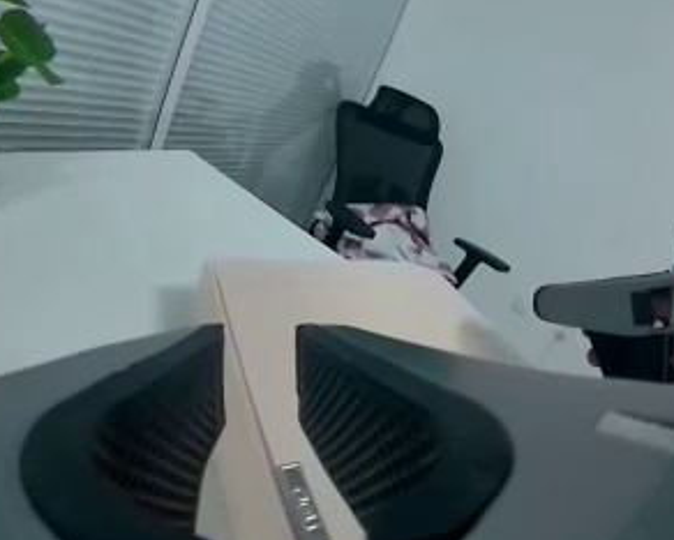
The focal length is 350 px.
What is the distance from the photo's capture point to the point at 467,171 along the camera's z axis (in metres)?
1.567

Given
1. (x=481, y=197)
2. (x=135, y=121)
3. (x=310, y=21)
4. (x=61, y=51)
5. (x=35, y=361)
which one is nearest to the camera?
(x=35, y=361)

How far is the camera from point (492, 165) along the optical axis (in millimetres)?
1524

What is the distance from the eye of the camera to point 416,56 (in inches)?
55.09

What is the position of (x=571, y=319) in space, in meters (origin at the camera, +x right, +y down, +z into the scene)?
(0.154, 0.040, 0.226)

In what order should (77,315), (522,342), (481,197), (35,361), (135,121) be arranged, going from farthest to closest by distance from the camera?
(522,342) > (481,197) > (135,121) > (77,315) > (35,361)

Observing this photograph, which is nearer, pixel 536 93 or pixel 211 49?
pixel 211 49

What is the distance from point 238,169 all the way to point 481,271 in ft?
4.242

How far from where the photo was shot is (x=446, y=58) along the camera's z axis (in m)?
1.378

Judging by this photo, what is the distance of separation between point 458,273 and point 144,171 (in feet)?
3.835

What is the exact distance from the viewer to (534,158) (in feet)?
4.807

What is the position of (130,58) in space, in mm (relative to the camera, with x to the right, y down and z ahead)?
(-361, -360, 461)

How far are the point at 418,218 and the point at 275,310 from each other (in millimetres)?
1184

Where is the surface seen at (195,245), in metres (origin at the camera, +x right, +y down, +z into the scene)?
(-0.140, -0.020, 0.331)

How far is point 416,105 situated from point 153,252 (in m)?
1.345

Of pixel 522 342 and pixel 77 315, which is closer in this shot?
pixel 77 315

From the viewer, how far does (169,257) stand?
0.298 metres

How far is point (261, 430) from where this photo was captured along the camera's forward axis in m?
0.158

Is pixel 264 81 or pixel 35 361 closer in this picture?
pixel 35 361

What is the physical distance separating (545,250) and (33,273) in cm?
185.2

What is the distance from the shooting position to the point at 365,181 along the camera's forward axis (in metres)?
1.339

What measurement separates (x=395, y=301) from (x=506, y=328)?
174.4 cm

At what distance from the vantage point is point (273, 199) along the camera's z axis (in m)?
1.302
